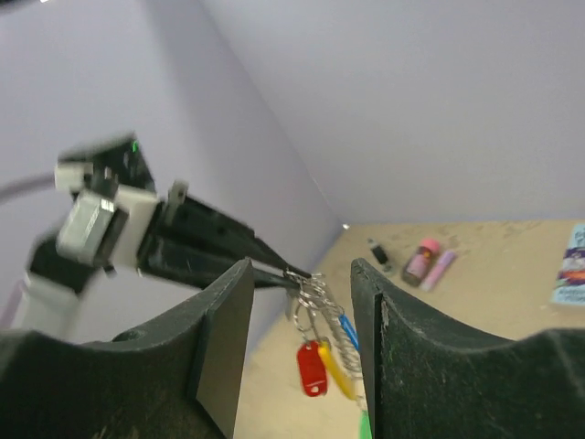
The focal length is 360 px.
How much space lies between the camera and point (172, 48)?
2.829 feet

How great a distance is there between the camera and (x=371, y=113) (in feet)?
2.825

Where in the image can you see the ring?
(345,345)

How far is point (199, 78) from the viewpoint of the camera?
2.985 feet

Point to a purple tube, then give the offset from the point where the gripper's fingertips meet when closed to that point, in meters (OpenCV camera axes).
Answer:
(439, 268), offset (0.316, 0.082, 0.651)

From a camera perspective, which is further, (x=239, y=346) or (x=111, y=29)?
(x=111, y=29)

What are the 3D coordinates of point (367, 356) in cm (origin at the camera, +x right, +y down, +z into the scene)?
(2.0, 3.8, 10.5)

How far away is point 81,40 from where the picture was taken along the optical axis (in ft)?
2.433

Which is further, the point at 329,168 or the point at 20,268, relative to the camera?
the point at 329,168

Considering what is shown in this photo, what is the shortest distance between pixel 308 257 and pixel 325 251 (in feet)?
0.206

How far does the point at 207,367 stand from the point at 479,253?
808 mm

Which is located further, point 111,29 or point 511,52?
point 111,29

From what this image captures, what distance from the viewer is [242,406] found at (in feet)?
2.707

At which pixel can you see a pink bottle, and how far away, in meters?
[421,261], 0.817 meters

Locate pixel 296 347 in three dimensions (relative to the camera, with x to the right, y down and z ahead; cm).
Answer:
(-0.5, 29.8, 87.4)

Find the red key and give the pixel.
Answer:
(313, 368)

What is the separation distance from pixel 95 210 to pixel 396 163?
2.647 ft

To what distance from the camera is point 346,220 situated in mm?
1216

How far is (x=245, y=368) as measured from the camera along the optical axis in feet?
3.023

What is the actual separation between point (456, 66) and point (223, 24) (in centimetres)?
60.3

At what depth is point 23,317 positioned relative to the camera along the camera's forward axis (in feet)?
1.136
